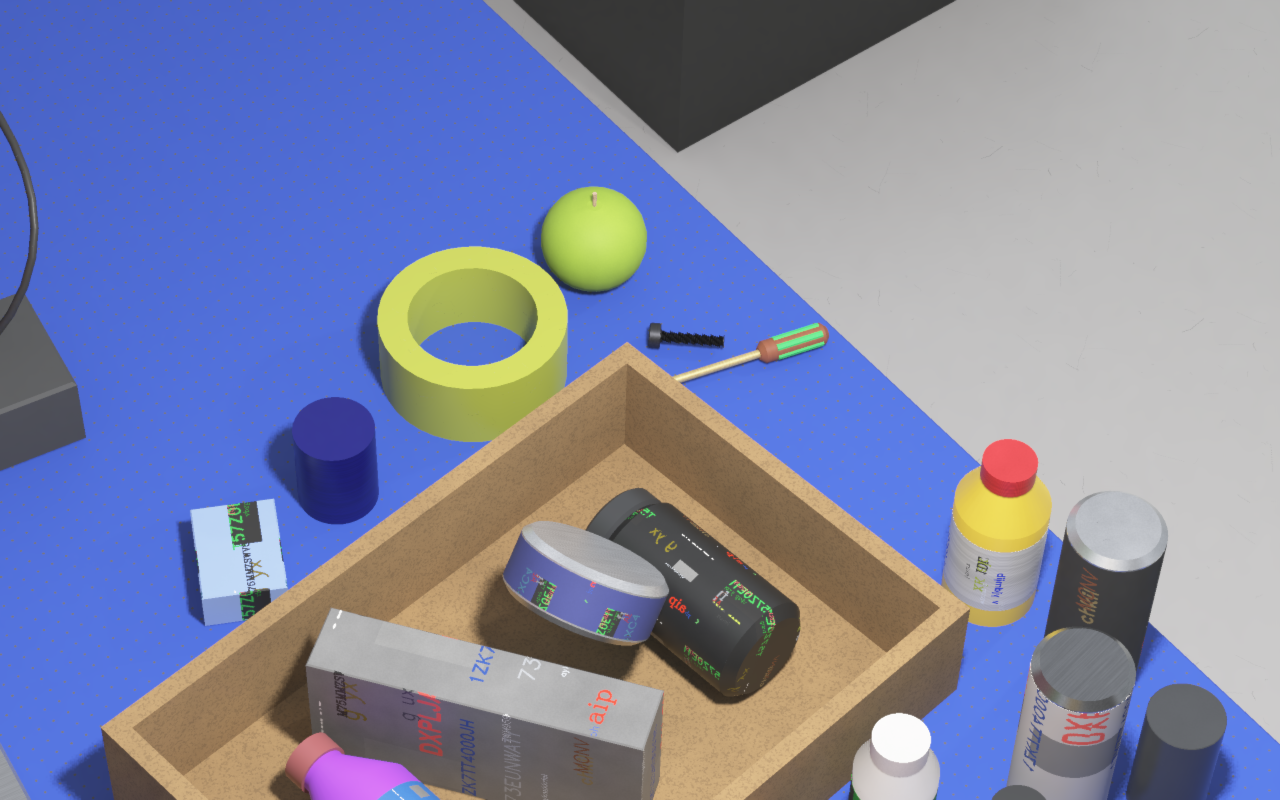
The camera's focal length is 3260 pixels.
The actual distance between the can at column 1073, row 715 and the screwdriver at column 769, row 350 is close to 0.38 m.
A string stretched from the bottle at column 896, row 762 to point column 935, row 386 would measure 1.36 m.
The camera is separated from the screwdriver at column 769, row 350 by 1.93 m.
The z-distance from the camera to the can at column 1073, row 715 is 1.63 m.
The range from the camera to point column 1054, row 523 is 2.89 m.
